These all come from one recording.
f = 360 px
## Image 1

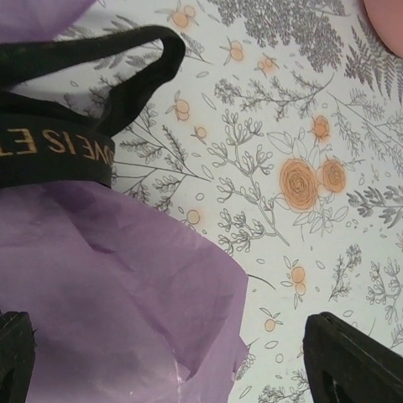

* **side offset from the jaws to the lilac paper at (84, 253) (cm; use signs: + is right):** -2.9
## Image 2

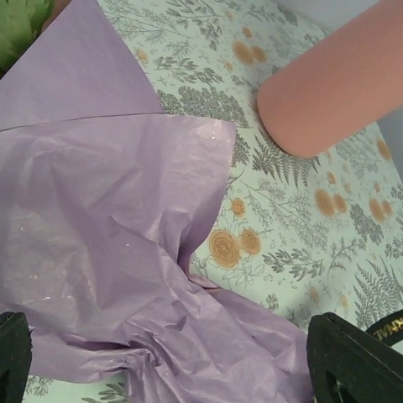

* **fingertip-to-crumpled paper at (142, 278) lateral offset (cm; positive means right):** -1.6
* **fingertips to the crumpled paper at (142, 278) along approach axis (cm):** 10.7
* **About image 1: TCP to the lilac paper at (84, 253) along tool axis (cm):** 3.0
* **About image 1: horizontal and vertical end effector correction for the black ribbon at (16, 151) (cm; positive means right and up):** [-4.7, 3.8]
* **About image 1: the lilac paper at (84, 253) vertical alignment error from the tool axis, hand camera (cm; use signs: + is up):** 0.5
